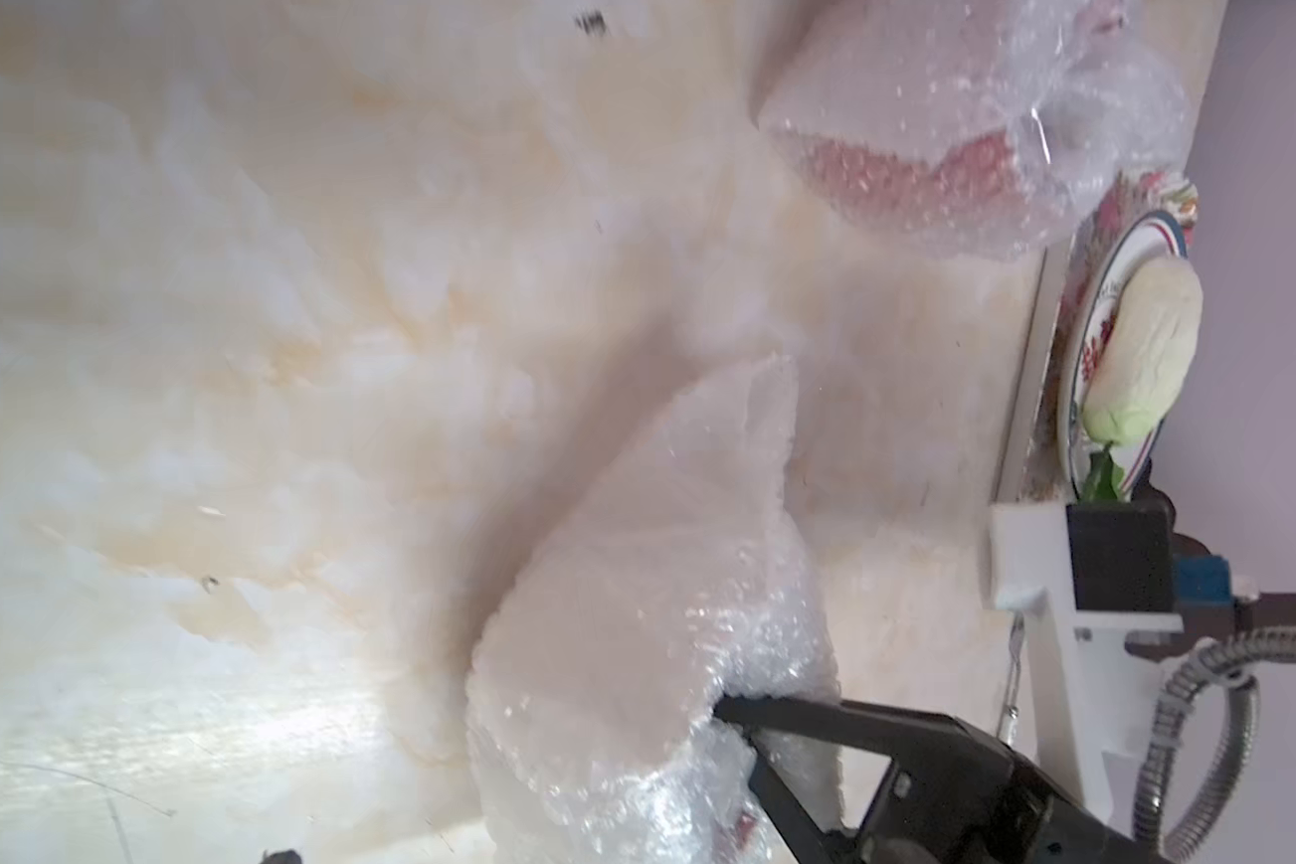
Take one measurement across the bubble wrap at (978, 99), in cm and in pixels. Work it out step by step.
Actual size ~ 17.0 cm
Edges: (766, 99), (1186, 99)
Size in pixels = 1186 - 766 = 420 px
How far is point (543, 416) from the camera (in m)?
0.239
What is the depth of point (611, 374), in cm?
25.2
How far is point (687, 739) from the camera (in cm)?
17.3
